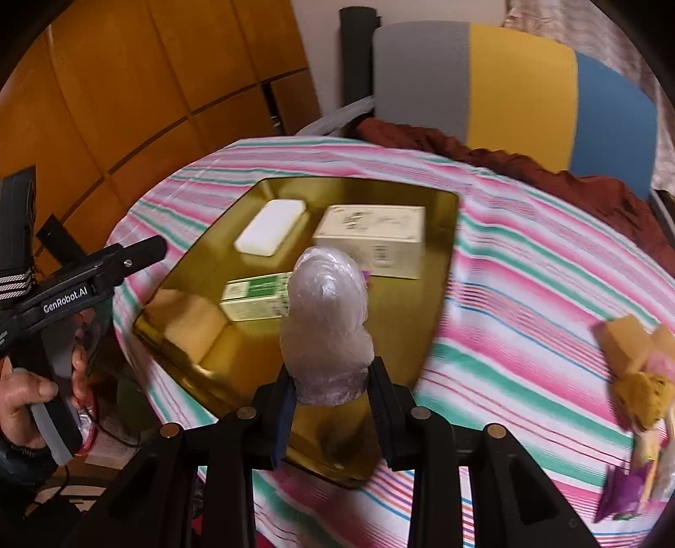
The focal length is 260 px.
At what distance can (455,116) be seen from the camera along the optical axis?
2.160 ft

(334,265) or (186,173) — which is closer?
(334,265)

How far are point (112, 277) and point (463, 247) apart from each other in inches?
12.61

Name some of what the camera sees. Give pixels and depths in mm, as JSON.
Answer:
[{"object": "shiny gold metal tray", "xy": [438, 269], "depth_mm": 249}]

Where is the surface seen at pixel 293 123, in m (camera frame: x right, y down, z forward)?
(-0.195, -0.874, 1.107)

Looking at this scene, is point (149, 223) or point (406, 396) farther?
point (149, 223)

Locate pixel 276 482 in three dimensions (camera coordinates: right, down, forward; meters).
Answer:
(-0.043, 0.147, 0.160)

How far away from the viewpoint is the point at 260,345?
240mm

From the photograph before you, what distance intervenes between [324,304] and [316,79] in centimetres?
155.9

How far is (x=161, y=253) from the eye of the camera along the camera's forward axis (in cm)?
15.8

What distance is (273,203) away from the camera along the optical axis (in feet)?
1.165

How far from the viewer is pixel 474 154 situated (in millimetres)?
377

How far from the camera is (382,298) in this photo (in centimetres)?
24.4

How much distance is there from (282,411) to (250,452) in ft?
0.068

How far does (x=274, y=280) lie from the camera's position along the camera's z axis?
24.0cm

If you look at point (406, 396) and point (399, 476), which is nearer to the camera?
point (406, 396)

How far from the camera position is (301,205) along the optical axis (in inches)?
13.65

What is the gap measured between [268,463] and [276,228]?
29.2 centimetres
